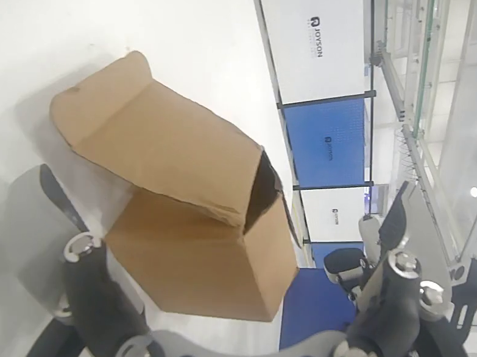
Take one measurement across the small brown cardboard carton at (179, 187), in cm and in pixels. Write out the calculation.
Actual span ≈ 16.6 cm
Edge pixels: (111, 63), (253, 320)
Span in pixels = √((253 - 111)² + (320 - 63)²) = 294 px
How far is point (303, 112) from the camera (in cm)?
339.5
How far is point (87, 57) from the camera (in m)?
0.156
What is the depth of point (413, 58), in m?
5.269
